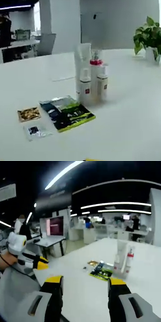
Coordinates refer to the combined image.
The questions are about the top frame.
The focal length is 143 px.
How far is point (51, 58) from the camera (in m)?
1.101
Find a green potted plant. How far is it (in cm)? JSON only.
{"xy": [153, 38], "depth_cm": 85.6}
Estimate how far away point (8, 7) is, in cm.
460.7
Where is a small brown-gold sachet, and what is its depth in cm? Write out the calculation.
Position in the image: (29, 114)
Edge pixels: (18, 117), (38, 112)
Span in the image = sqrt((38 - 18)**2 + (117 - 112)**2) = 21 px
Real span ~ 6.3 cm
Distance = focal length * real span / span in the image = 143 * 6.3 / 21 = 42.9 cm
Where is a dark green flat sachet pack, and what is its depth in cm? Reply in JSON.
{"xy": [67, 113], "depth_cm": 40.5}
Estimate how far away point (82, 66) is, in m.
0.411
